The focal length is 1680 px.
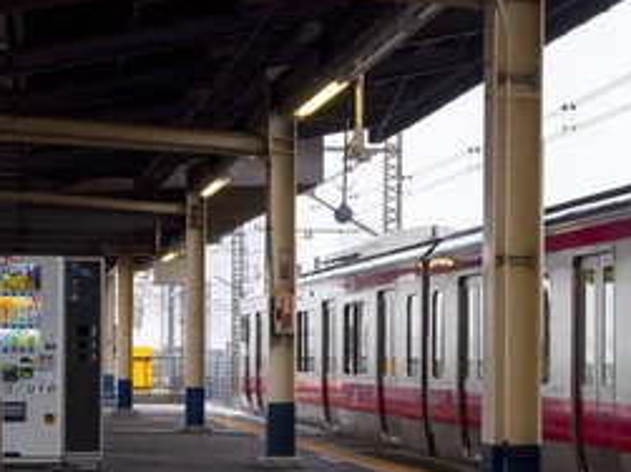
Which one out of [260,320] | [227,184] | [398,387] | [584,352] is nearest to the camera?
[584,352]

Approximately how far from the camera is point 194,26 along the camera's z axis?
16.7 metres

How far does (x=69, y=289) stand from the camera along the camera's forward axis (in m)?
19.2

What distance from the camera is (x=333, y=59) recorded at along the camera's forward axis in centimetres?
1665

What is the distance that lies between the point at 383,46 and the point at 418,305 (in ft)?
20.4

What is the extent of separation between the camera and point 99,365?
18951 millimetres

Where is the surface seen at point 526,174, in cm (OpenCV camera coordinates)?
(138, -40, 1095)

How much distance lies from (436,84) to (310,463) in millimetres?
4757

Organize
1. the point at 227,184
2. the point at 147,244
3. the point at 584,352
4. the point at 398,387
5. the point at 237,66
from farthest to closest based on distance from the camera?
the point at 147,244
the point at 227,184
the point at 398,387
the point at 237,66
the point at 584,352

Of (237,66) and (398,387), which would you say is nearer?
(237,66)

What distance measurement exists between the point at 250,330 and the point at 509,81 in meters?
23.6

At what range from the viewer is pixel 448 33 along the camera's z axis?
55.5 ft

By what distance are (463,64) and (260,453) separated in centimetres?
628

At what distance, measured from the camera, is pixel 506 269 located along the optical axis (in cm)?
1089

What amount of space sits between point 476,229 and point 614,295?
17.1 ft

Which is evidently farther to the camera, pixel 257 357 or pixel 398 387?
pixel 257 357

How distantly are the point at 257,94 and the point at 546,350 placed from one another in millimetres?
6076

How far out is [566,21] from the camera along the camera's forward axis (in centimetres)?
1575

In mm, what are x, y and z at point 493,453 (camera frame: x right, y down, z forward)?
(1151, 1401, 10749)

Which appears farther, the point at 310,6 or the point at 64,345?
the point at 64,345

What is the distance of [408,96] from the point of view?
68.2 feet

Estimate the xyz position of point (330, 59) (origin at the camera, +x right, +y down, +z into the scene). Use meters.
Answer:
(0.15, -1.77, 16.88)

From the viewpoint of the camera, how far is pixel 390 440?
2195cm
